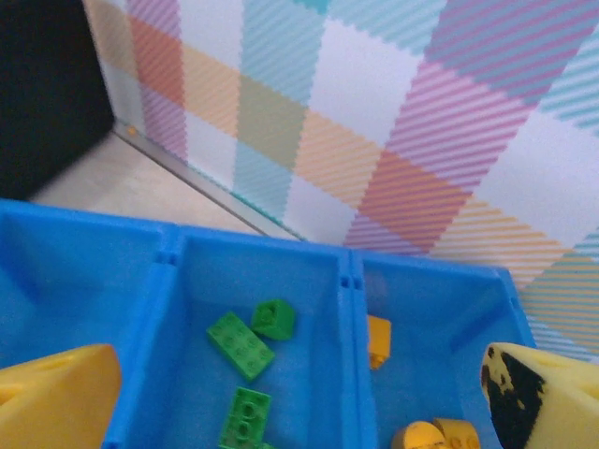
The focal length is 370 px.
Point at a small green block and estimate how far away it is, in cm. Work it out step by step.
Pixel: (246, 351)
Endpoints: (216, 322), (263, 369)
Apparent span = sqrt((263 - 216)**2 + (369 - 322)**2) = 66 px
Actual span ~ 6.3 cm
Depth = focal length * actual span / apparent span = 370 * 6.3 / 66 = 35.3 cm
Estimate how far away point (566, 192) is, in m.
0.273
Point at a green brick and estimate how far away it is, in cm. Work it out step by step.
Pixel: (241, 432)
Endpoints: (229, 417), (265, 426)
Apparent span = sqrt((265 - 229)**2 + (426 - 417)**2) = 37 px
Actual span ~ 3.3 cm
Depth = focal length * actual span / apparent span = 370 * 3.3 / 37 = 33.0 cm
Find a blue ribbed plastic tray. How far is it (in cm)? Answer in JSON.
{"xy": [90, 284], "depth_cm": 37.9}
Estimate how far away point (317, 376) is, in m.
0.338
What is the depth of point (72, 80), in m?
0.425
